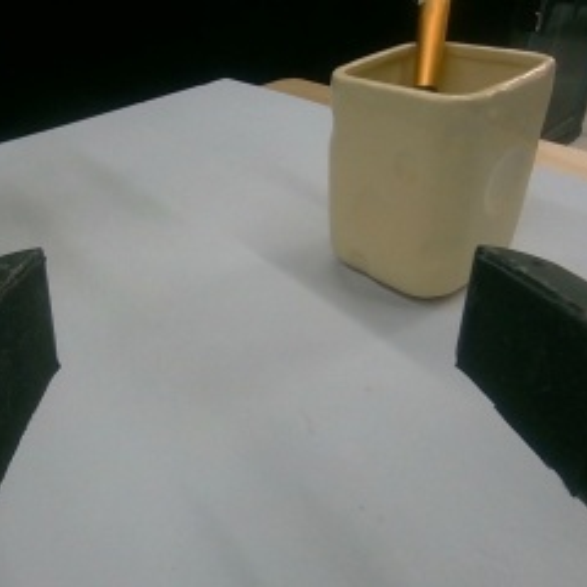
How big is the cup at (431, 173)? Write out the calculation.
True size ≈ 13.9 cm
Edges: (418, 297), (446, 44)
Size in pixels = √((446 − 418)² + (297 − 44)²) = 255 px
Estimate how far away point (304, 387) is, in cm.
24.6
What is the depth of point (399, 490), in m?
0.198
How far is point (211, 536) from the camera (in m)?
0.192
